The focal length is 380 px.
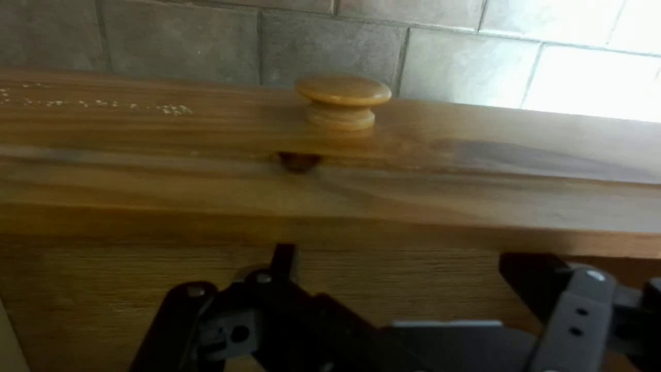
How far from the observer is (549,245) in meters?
0.131

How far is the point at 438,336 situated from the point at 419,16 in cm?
81.2

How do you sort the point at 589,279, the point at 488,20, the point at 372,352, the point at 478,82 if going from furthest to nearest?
the point at 478,82
the point at 488,20
the point at 589,279
the point at 372,352

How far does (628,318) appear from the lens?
11.2 cm

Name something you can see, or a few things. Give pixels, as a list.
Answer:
- round wooden knob (344,92)

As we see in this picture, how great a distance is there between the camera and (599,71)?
2.893 ft

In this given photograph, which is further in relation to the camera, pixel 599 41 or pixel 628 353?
pixel 599 41

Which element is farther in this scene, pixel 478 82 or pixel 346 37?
pixel 478 82

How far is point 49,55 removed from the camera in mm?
765

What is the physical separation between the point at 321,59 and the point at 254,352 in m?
0.768

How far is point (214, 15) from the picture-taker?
0.754m

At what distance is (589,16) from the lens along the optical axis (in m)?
0.820

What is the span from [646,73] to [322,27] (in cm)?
77.2

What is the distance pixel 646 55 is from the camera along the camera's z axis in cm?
87.3

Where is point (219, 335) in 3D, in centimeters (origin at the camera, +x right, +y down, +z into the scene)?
(-3.3, 4.3, 11.1)

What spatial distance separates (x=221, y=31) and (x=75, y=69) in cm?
31.3

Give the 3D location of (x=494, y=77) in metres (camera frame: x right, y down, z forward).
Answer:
(0.367, -0.252, 0.864)

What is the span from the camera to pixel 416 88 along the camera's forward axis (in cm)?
85.9
